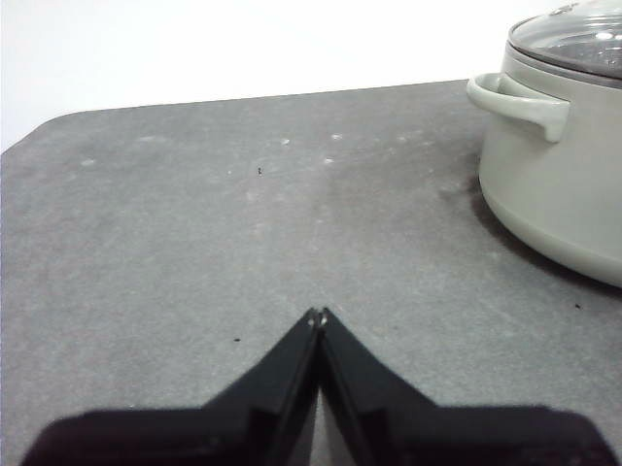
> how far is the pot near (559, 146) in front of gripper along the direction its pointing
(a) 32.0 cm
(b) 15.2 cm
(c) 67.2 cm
(b) 15.2 cm
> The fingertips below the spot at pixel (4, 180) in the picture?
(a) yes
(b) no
(a) yes
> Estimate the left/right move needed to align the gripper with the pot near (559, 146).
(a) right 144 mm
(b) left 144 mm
(a) right 144 mm
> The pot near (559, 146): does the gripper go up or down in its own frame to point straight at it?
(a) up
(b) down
(a) up
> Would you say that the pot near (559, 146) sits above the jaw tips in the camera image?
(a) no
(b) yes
(b) yes
